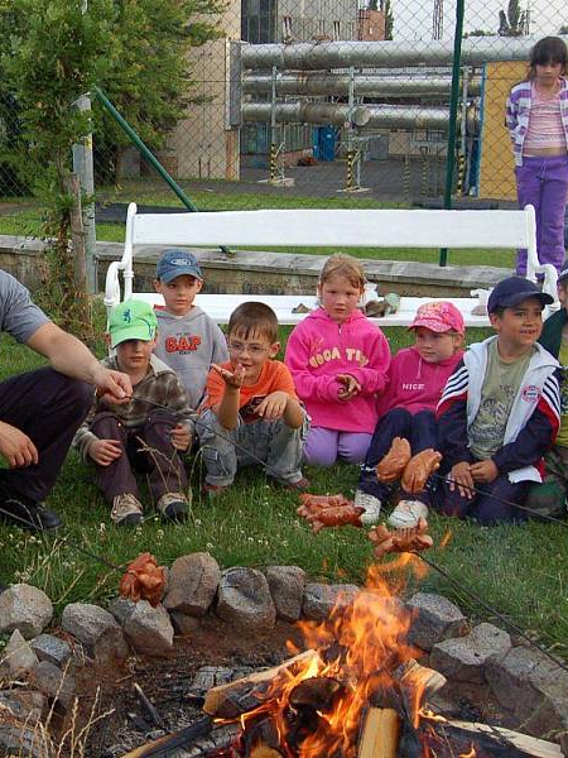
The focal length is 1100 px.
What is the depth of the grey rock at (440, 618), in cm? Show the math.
Edges: (411, 622), (467, 622)
Actual size ≈ 18.0 cm
Size in pixels = 467 − 411 = 56 px
Depth = focal length × actual size / size in pixels = 1100 × 18.0 / 56 = 353.6 cm
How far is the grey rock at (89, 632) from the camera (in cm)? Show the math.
Edges: (67, 604), (126, 656)
Actual size ≈ 24.9 cm
Size in pixels = √((126 − 67)² + (656 − 604)²) = 79 px
Depth = focal length × actual size / size in pixels = 1100 × 24.9 / 79 = 346.7 cm
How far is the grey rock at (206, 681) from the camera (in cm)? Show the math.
Edges: (184, 697), (230, 667)
Actual size ≈ 16.9 cm
Size in pixels = √((230 − 184)² + (697 − 667)²) = 55 px
Depth = focal length × actual size / size in pixels = 1100 × 16.9 / 55 = 338.0 cm
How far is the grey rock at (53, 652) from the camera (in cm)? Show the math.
Edges: (29, 640), (72, 656)
Actual size ≈ 13.9 cm
Size in pixels = √((72 − 29)² + (656 − 640)²) = 46 px
Depth = focal length × actual size / size in pixels = 1100 × 13.9 / 46 = 332.4 cm
